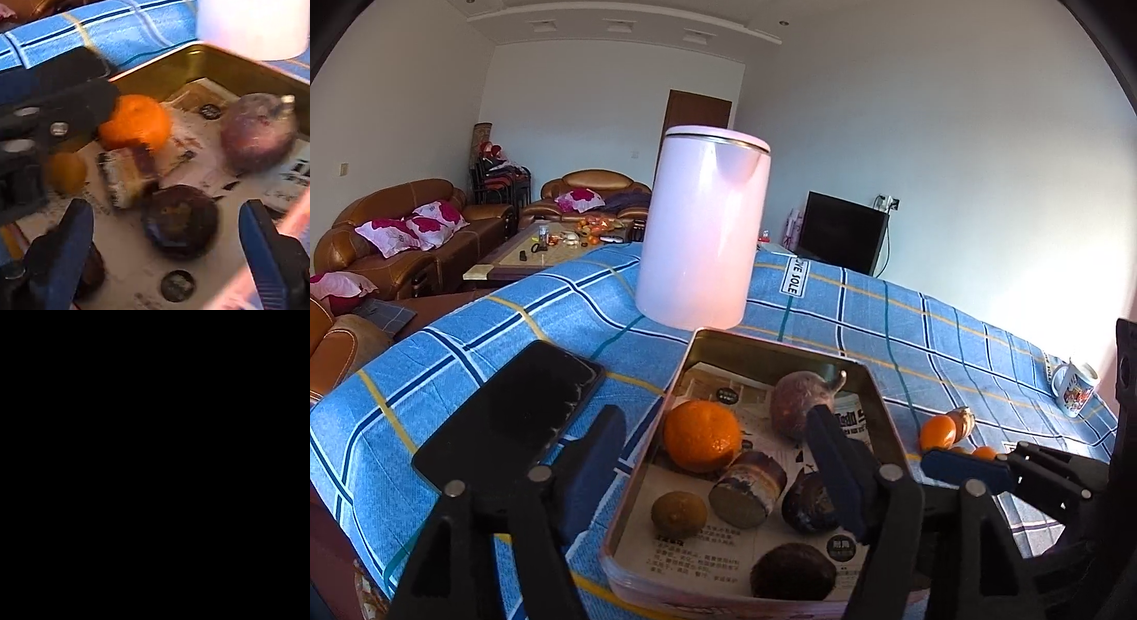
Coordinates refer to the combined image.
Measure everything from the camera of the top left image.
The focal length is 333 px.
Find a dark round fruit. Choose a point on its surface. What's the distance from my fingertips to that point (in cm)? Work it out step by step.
Where the fingertips would meet: at (166, 211), depth ≈ 12.9 cm
Dark round fruit: at (179, 222), depth ≈ 15.4 cm
Ahead = object depth − fingertip depth = 15.4 − 12.9 = 2.5 cm
Right of the fingertips ≈ 0.6 cm
Down from the fingertips ≈ 1.3 cm
Distance = √(ahead² + right² + down²) = √(2.5² + 0.6² + 1.3²) = 2.9 cm
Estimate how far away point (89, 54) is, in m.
0.33
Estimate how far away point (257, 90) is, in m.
0.25
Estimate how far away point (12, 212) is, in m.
0.08
